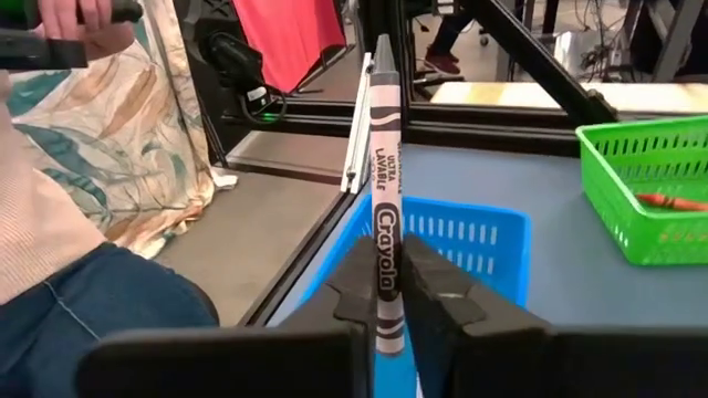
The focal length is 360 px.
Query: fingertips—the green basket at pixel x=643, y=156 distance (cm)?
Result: Roughly 29.8 cm
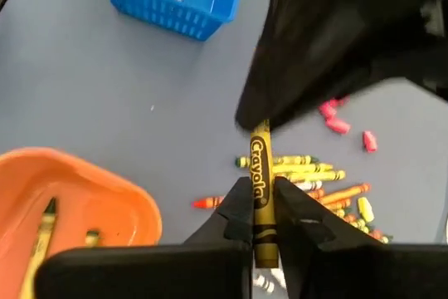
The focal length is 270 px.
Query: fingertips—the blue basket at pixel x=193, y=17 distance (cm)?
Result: Roughly 17.9 cm
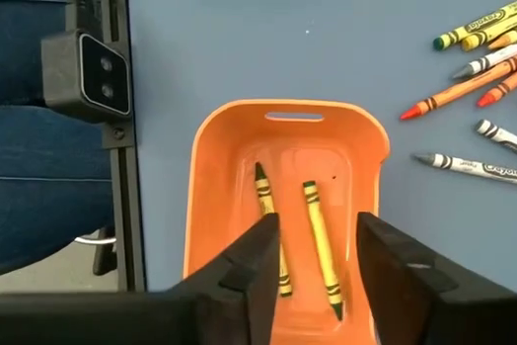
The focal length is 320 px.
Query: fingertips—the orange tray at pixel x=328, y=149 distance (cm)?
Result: Roughly 11.9 cm
